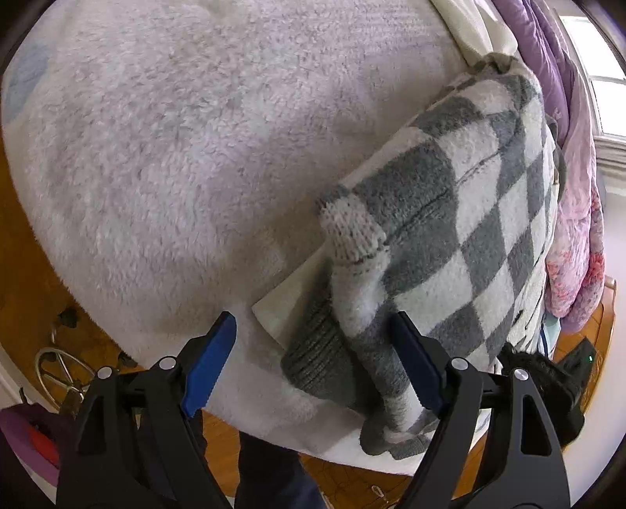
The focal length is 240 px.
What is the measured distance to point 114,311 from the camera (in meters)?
0.101

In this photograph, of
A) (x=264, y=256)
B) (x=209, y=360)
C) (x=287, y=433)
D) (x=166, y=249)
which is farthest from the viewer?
(x=287, y=433)

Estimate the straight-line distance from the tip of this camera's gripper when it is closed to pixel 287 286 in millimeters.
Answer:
23

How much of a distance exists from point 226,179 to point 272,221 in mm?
34

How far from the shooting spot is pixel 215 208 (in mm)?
116

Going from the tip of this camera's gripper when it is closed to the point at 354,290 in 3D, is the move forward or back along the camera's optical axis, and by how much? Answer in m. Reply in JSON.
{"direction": "back", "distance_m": 0.023}

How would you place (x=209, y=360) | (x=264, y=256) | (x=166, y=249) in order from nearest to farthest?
(x=209, y=360), (x=166, y=249), (x=264, y=256)

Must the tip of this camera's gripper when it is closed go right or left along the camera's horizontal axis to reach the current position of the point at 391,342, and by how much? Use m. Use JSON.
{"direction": "right", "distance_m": 0.042}

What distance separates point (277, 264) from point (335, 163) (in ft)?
0.229

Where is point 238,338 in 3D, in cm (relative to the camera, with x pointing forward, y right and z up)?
(13.5, -4.5, -5.0)

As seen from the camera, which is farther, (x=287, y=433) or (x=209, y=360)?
(x=287, y=433)

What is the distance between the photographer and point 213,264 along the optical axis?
121mm

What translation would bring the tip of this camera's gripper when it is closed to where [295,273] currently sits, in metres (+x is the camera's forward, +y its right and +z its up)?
(0.003, -0.010, 0.025)

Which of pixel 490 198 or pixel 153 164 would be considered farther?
pixel 490 198

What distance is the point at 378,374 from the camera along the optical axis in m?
0.120

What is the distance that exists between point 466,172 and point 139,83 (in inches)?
7.49

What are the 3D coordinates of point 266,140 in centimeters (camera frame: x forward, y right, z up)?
(11.9, -2.5, 6.2)

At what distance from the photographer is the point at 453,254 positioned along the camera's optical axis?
0.127 m

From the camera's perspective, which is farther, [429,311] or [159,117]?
[429,311]

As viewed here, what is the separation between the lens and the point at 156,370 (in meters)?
0.065

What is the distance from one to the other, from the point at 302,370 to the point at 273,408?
2.51 inches

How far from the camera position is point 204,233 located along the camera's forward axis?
116 millimetres

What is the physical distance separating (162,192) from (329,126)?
0.102 metres

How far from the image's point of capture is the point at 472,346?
0.153 m

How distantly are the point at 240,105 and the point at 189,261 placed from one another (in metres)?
0.088

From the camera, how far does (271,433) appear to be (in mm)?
170

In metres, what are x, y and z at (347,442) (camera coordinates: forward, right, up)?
(0.217, 0.039, -0.217)
